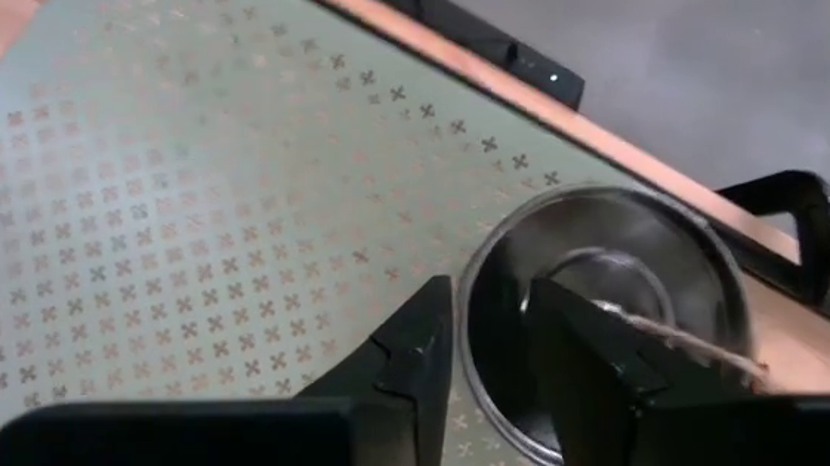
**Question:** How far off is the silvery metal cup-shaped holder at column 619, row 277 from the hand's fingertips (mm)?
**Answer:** 40 mm.

